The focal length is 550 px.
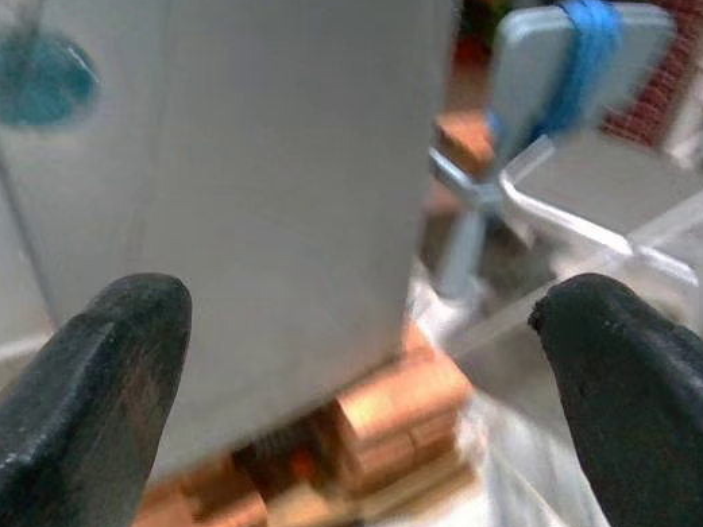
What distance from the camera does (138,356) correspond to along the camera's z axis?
0.07 meters

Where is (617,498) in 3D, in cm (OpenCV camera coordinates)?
(3.9, 3.4, 8.0)

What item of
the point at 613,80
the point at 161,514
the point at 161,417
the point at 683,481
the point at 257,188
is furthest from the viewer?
the point at 613,80

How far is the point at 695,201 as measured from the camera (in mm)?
927

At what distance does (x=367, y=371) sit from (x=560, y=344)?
2.485 ft

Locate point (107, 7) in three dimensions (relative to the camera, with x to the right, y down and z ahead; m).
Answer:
(-0.161, -0.168, 0.347)

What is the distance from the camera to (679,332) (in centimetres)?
7.7

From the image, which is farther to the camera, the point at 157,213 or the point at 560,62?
the point at 560,62

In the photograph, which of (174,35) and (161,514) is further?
(161,514)

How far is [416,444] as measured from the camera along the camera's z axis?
853 millimetres

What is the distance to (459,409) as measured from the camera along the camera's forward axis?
87.6 cm

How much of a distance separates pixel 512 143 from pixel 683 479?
110.3cm

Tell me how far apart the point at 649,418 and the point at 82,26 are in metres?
0.39

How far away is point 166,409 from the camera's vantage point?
0.302 feet

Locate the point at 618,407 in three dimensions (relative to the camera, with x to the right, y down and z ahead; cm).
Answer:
(3.9, 2.1, 8.0)

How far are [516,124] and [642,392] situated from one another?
3.501 feet

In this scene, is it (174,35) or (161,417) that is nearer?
(161,417)

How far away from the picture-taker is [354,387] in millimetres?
838

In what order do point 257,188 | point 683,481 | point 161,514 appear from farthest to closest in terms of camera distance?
point 161,514 > point 257,188 > point 683,481

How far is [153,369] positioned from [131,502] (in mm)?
19

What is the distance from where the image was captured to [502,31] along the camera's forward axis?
947 millimetres

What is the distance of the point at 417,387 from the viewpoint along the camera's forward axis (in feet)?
2.79

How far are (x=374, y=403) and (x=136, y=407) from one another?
2.529 ft
